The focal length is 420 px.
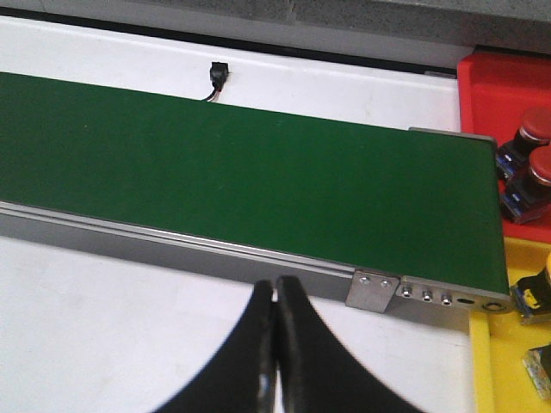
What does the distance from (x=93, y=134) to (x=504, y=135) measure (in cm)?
43.4

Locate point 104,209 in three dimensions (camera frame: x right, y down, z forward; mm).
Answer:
(-137, 11, 347)

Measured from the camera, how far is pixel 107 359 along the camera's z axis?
1.142ft

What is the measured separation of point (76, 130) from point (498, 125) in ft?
1.479

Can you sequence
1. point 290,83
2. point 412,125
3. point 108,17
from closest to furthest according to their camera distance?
1. point 412,125
2. point 290,83
3. point 108,17

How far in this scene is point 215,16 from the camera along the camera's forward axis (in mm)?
552

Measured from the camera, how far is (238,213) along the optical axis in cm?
34.4

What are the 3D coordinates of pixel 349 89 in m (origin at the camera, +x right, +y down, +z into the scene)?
(0.094, -0.132, 0.527)

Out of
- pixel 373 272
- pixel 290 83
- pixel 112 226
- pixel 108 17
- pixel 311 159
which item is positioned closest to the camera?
pixel 373 272

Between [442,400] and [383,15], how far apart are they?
391 mm

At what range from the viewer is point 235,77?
540 millimetres

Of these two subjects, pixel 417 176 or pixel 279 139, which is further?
pixel 279 139

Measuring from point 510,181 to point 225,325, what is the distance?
0.295 m

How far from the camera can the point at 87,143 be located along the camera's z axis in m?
0.388

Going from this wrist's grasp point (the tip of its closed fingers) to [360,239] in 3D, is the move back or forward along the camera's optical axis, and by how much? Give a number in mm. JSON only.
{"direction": "forward", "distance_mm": 214}

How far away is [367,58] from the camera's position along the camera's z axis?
21.78 inches

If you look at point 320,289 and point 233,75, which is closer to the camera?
point 320,289

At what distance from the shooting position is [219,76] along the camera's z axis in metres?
0.523

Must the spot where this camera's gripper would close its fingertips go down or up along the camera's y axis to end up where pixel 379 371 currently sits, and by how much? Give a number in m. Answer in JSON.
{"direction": "down", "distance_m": 0.108}

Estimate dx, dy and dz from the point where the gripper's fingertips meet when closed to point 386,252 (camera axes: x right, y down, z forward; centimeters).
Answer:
(8.4, 1.1, 20.7)

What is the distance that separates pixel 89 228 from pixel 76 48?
338 millimetres

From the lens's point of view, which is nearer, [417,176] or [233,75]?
[417,176]

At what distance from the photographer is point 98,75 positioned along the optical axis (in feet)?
1.785

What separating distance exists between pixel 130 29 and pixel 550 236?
22.13 inches

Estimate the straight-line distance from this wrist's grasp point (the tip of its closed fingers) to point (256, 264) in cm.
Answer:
22.5

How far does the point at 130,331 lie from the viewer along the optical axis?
361 millimetres

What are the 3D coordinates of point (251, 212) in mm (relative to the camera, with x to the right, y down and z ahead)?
(-17, 13, 345)
